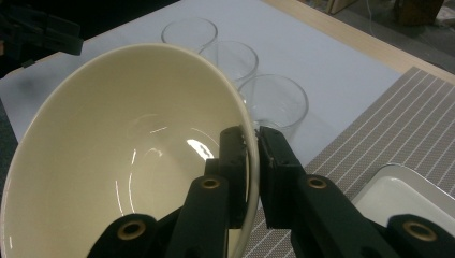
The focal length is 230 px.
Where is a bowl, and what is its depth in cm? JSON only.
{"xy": [117, 145], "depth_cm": 13.9}
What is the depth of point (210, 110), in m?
0.119
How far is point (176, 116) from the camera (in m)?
0.141
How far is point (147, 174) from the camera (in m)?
0.145
